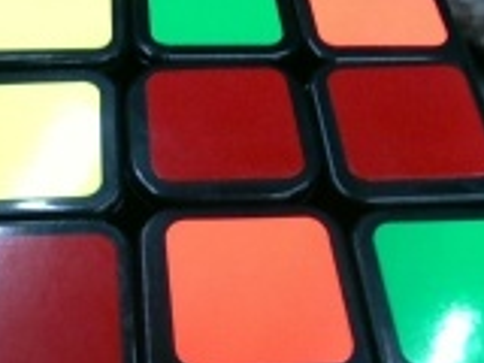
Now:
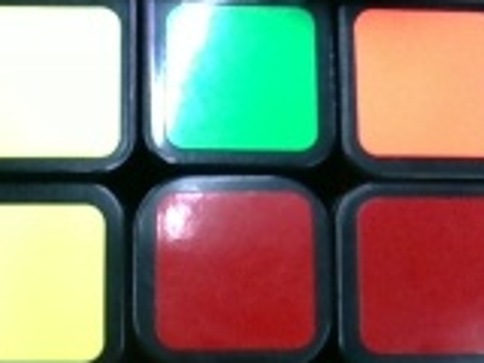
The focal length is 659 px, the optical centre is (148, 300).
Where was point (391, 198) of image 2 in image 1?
moved
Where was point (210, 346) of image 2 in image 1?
moved
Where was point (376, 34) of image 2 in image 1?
moved
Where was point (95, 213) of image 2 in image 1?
moved
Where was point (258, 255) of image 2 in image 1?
moved
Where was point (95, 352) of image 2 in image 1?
moved
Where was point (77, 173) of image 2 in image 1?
moved
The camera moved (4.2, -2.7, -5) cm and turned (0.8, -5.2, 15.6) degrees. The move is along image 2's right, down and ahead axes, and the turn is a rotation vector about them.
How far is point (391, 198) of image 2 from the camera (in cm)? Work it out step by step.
Same point in image 1: it moved, so can't triangulate
Depth by eye: about 7.0 cm
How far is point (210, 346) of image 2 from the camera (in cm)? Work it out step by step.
Same point in image 1: it moved, so can't triangulate
Depth by eye: about 6.9 cm
